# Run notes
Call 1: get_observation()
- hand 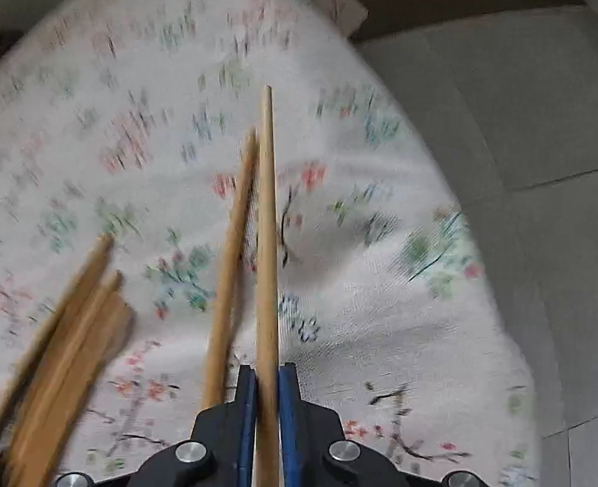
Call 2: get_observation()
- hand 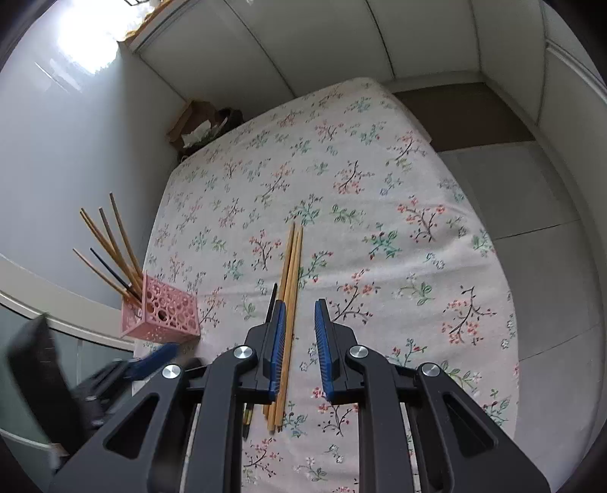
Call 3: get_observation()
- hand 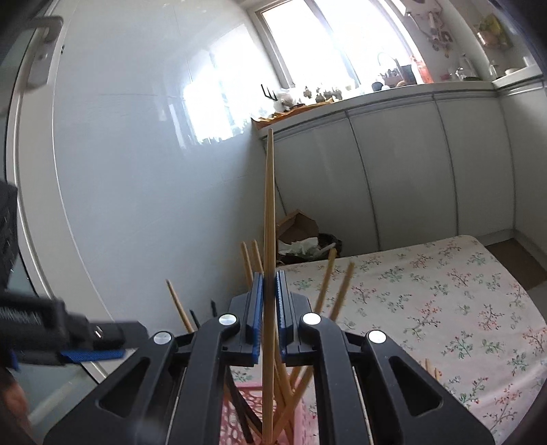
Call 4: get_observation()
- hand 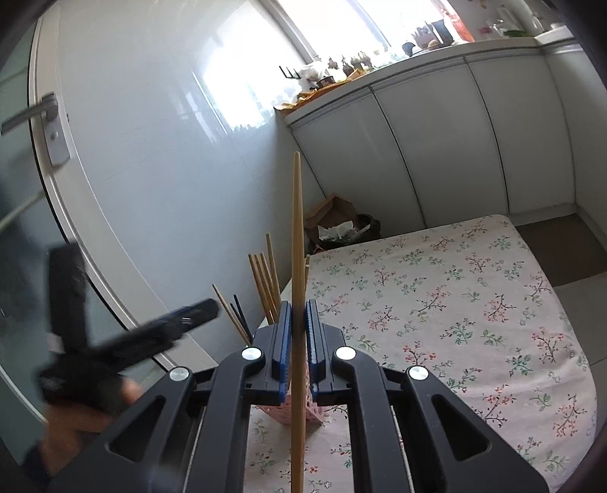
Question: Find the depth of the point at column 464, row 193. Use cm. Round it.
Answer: 73 cm

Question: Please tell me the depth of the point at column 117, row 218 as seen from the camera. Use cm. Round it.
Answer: 39 cm

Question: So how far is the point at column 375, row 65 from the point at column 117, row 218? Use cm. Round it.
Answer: 149 cm

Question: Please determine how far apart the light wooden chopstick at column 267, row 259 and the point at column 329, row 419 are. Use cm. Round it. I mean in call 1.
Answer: 6 cm

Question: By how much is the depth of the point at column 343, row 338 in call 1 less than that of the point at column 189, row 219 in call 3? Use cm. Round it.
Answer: 37 cm

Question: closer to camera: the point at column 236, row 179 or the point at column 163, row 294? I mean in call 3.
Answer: the point at column 163, row 294

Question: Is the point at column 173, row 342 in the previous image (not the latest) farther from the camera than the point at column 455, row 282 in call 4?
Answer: no

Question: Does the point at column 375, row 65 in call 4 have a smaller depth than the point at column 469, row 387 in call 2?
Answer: no

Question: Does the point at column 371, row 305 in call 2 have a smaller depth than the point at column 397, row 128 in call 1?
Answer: no

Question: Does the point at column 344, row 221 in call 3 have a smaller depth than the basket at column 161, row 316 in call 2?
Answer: no

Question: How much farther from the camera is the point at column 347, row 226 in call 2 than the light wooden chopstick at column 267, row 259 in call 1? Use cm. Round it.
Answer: 13 cm

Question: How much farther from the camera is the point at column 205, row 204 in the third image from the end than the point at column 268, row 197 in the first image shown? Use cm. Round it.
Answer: 28 cm

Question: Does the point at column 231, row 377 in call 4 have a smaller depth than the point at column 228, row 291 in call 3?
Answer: yes

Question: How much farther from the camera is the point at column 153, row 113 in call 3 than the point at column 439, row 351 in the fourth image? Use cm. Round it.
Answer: 16 cm

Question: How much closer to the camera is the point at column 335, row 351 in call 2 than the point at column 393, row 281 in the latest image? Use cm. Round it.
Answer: 36 cm

